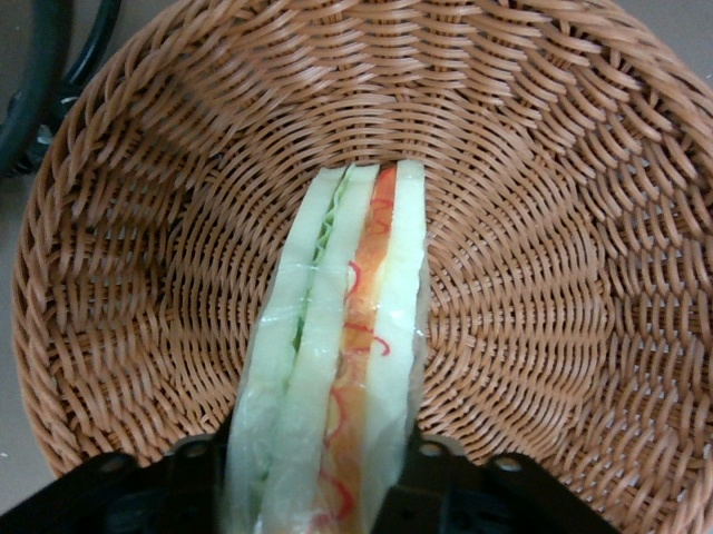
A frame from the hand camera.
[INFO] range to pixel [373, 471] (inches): 4.4
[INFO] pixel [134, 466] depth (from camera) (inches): 4.4
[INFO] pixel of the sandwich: [340, 368]
